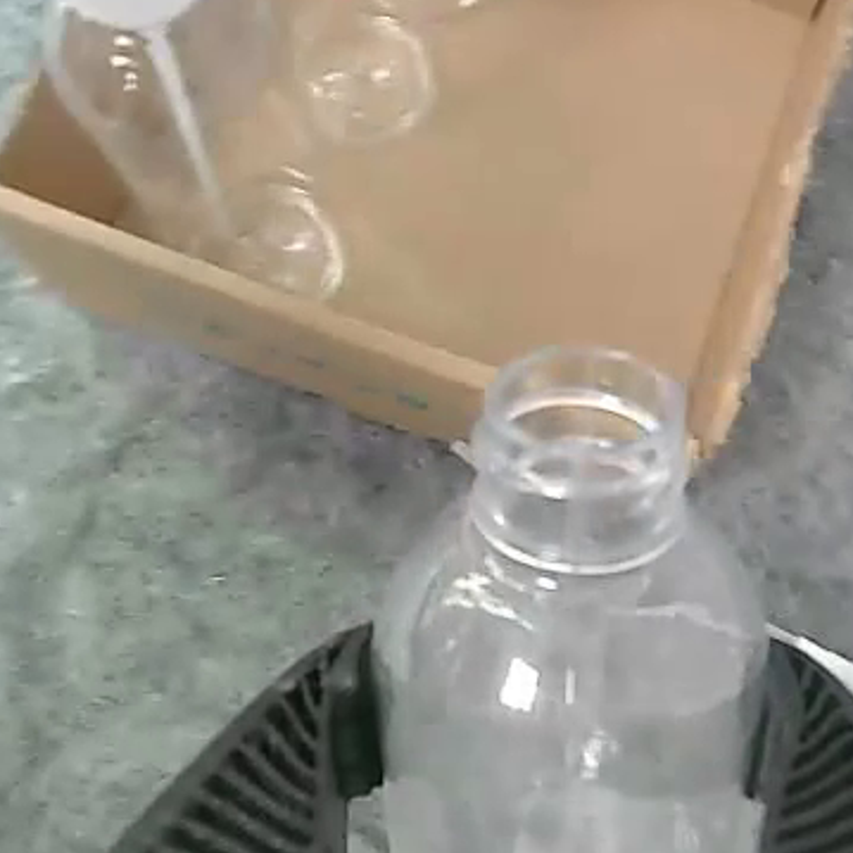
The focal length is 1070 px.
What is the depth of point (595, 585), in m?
0.117
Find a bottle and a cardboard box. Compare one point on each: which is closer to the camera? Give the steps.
Bottle: at (573, 645), depth ≈ 11.6 cm
Cardboard box: at (599, 181), depth ≈ 28.9 cm
Comparison: 11.6 < 28.9
Answer: bottle
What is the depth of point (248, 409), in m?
0.264
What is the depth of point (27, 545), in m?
0.252
